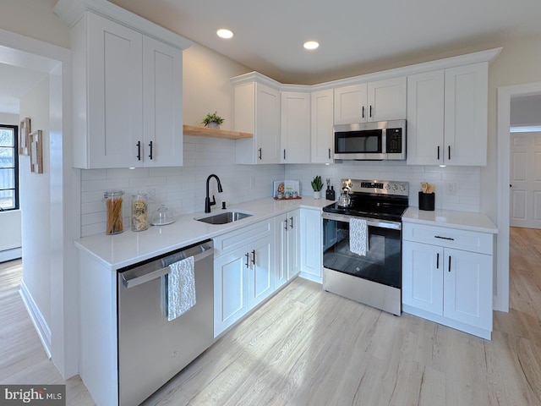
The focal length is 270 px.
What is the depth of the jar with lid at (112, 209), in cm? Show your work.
Opposite edges: (113, 190), (113, 234)
Actual size ≈ 31.3 cm
Apparent size = 234 − 190 = 44 px
Depth = focal length × actual size / apparent size = 270 × 31.3 / 44 = 192.1 cm
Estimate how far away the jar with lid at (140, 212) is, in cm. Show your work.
Opposite edges: (139, 193), (139, 231)
Actual size ≈ 29.3 cm
Apparent size = 231 − 193 = 38 px
Depth = focal length × actual size / apparent size = 270 × 29.3 / 38 = 208.2 cm
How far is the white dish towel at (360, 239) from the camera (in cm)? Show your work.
Opposite edges: (358, 218), (358, 255)
Actual size ≈ 37.4 cm
Apparent size = 255 − 218 = 37 px
Depth = focal length × actual size / apparent size = 270 × 37.4 / 37 = 272.9 cm
